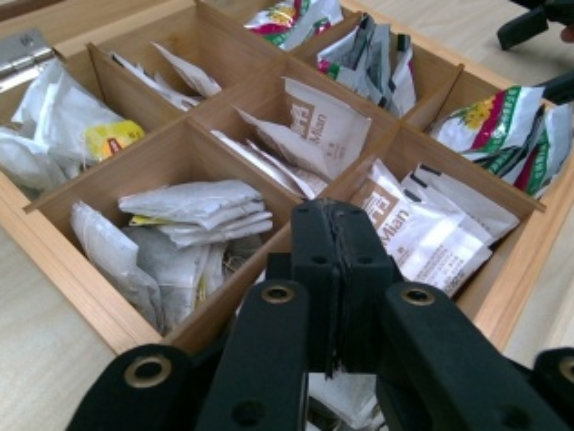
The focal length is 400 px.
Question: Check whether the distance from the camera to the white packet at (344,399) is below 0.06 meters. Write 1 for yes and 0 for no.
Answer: 0

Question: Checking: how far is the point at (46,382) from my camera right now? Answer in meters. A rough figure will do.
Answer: about 0.17 meters

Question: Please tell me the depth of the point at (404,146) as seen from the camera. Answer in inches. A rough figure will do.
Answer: about 7 inches

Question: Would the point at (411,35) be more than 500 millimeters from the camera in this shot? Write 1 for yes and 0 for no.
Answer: 0

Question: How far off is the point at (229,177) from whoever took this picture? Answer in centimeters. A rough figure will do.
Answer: about 17 centimeters

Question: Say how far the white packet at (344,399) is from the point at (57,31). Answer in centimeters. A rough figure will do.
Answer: about 21 centimeters

